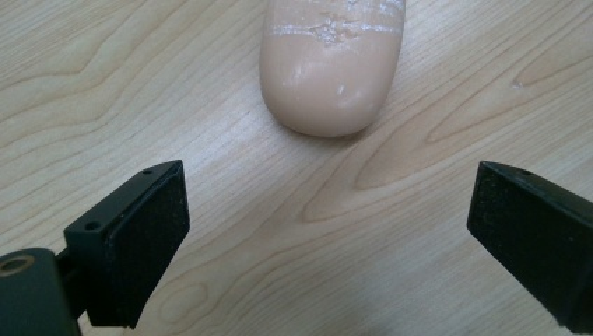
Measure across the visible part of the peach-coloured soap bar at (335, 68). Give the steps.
Actual span ≈ 5.5 cm
Opposite edges: (259, 68), (395, 68)
Span in the image = 395 - 259 = 136 px
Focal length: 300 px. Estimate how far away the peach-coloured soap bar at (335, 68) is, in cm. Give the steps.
Distance = focal length * actual span / span in the image = 300 * 5.5 / 136 = 12.1 cm
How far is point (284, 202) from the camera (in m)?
0.14
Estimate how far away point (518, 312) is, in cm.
13.8
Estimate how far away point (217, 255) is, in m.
0.14
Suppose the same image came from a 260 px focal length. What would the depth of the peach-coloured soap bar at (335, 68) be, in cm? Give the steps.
Distance = focal length * actual span / span in the image = 260 * 5.5 / 136 = 10.5 cm
